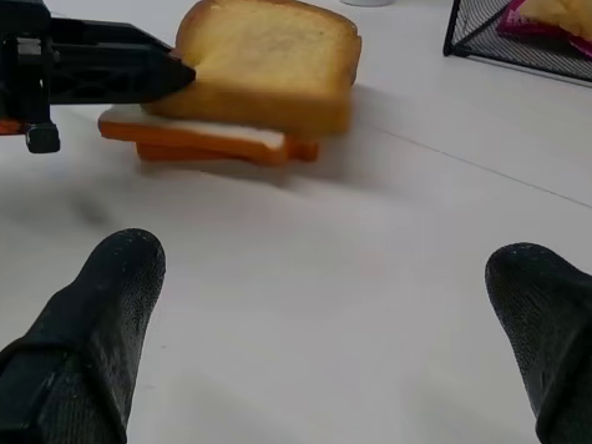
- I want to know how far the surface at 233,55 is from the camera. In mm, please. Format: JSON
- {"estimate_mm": 281}
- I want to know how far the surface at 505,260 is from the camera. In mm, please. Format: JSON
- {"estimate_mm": 99}
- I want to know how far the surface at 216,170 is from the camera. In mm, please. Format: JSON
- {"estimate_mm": 288}
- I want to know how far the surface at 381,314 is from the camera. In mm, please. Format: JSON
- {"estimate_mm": 201}
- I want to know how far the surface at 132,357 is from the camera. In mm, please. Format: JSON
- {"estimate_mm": 84}
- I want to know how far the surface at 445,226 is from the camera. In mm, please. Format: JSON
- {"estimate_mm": 251}
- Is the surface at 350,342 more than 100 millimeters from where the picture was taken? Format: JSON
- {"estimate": true}
